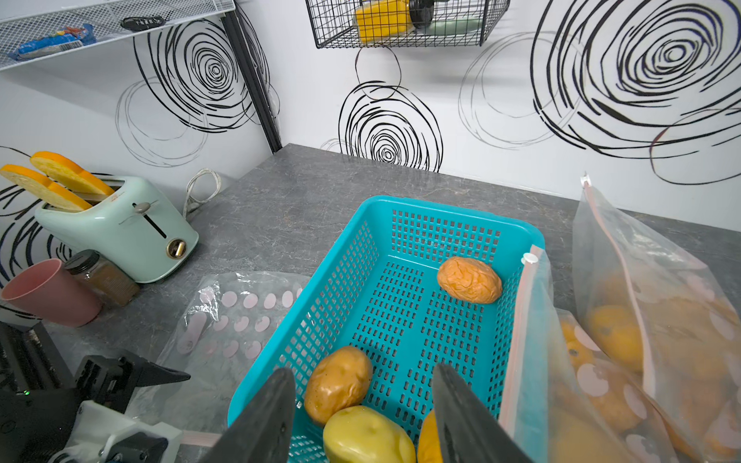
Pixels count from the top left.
**Question:** Would you say the end effector should go up or down, in its camera view, to point directly at the wrinkled orange potato at pixel (338, 384)?
**Answer:** In the gripper's camera frame, the direction toward the wrinkled orange potato at pixel (338, 384) is down.

**Question:** Which way and how far, on each of its three axes, should the hand travel to reach the yellow-green potato at pixel (364, 438)?
**Answer:** The three-part move needed to put the fingertips on the yellow-green potato at pixel (364, 438) is 1 mm to the left, 188 mm down and 76 mm forward.

**Question:** How far should the hand move laterally to line up with the basket at pixel (374, 303)?
**Answer:** Lining my fingers up with the basket at pixel (374, 303) takes a sideways move of 15 mm to the right.

**Question:** How far should the end effector advance along its axis to be level with the wrinkled orange potato at pixel (338, 384)?
**Answer:** The forward distance from the fingertips along the gripper's axis to the wrinkled orange potato at pixel (338, 384) is 127 mm.

**Question:** how far ahead along the gripper direction is the basket at pixel (374, 303)
**Answer:** In the gripper's forward direction, the gap from the tips to the basket at pixel (374, 303) measures 263 mm.

**Question:** Quick one: lateral offset from the jaws to the wrinkled orange potato at pixel (338, 384)?
**Answer:** The horizontal offset in the image from the tool tip to the wrinkled orange potato at pixel (338, 384) is 30 mm to the left.

